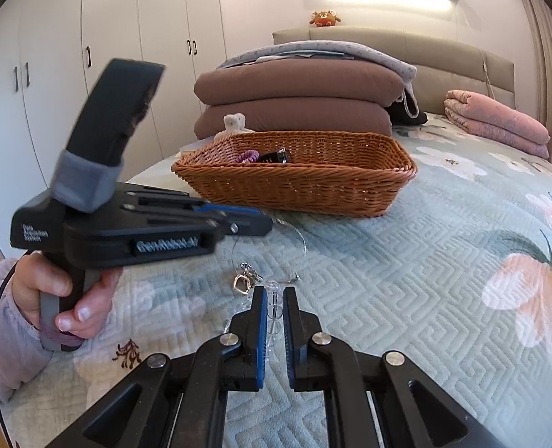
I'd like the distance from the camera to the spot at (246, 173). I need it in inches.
About 9.1 inches from the camera.

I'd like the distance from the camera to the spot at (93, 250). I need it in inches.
About 3.1 inches from the camera.

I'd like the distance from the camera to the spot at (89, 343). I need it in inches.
About 5.2 inches from the camera.

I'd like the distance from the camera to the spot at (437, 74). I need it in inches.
About 42.4 inches from the camera.

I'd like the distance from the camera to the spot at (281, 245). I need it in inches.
About 8.8 inches from the camera.

